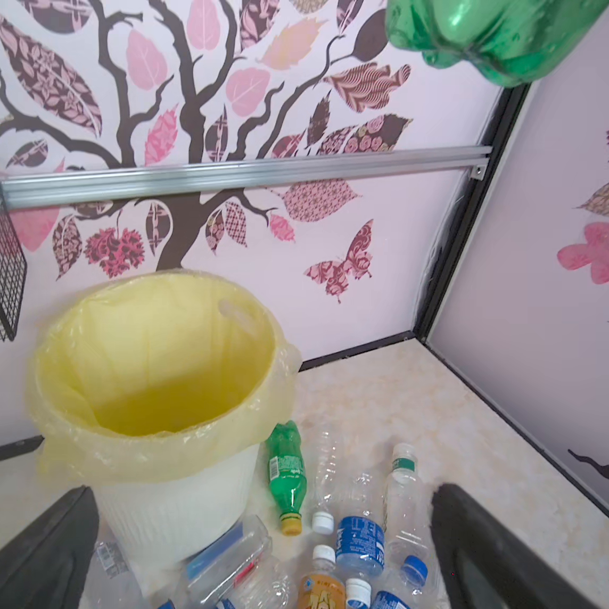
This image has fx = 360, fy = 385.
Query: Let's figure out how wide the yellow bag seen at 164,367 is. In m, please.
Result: approximately 0.271 meters
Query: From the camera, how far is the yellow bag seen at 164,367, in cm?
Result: approximately 58.1 centimeters
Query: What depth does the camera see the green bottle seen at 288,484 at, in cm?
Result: approximately 53.9 centimeters
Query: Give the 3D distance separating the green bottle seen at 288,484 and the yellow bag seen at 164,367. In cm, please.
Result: approximately 25.9 centimeters
